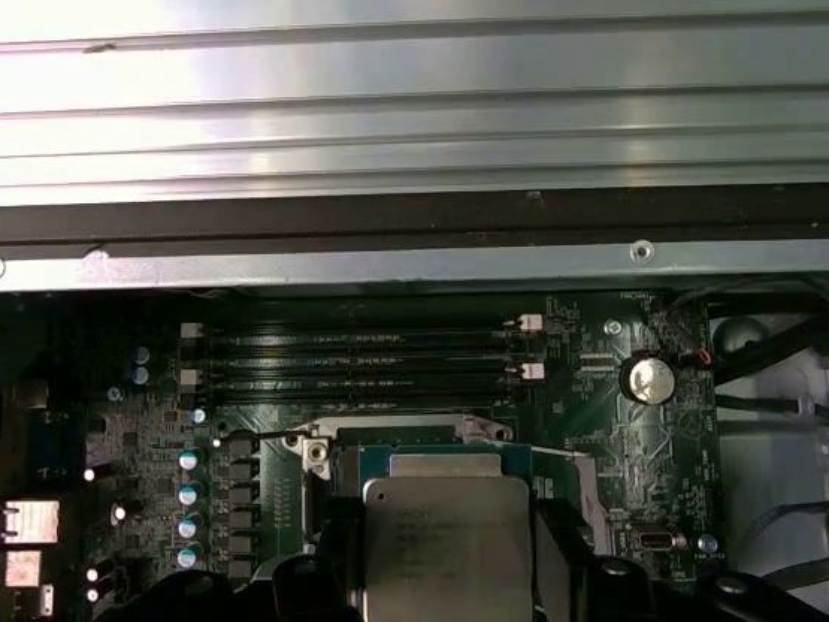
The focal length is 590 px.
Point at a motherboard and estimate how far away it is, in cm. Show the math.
Position in the image: (232, 411)
Edges: (81, 458), (715, 423)
Apparent size = sqrt((715 - 81)^2 + (458 - 423)^2) = 635 px
Actual size ≈ 28.6 cm
Depth = focal length * actual size / apparent size = 590 * 28.6 / 635 = 26.6 cm
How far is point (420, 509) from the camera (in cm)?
14.9
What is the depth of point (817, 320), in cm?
26.9
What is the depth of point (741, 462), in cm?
27.2
